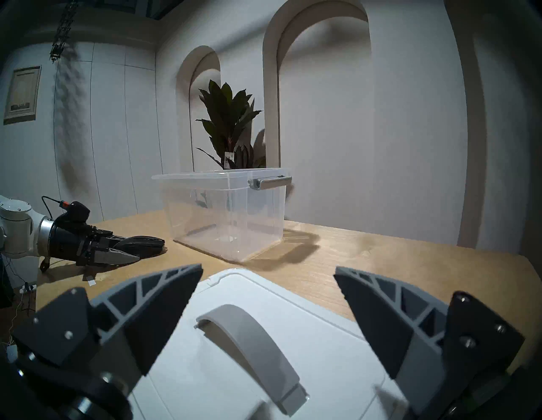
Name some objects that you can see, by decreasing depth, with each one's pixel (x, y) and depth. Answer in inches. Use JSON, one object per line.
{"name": "green potted plant", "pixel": [229, 115], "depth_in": 57.2}
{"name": "clear plastic storage box", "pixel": [234, 215], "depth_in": 13.5}
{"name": "white plastic lid", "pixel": [231, 179], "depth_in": 12.5}

